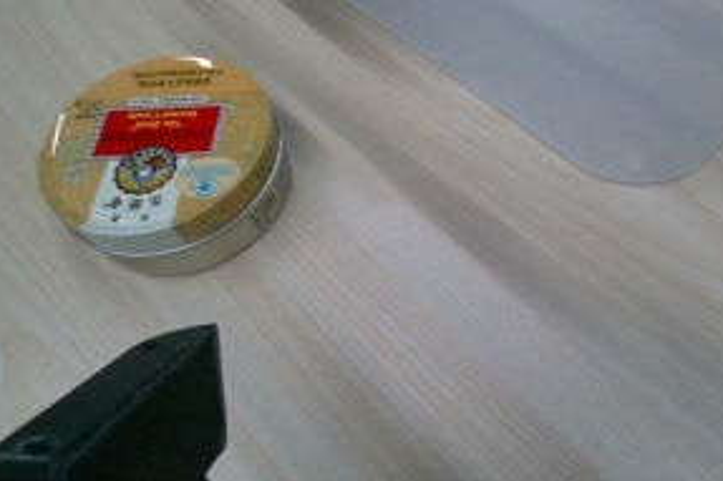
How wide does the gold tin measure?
About 6.5 cm.

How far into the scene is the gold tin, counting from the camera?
About 15.8 cm.

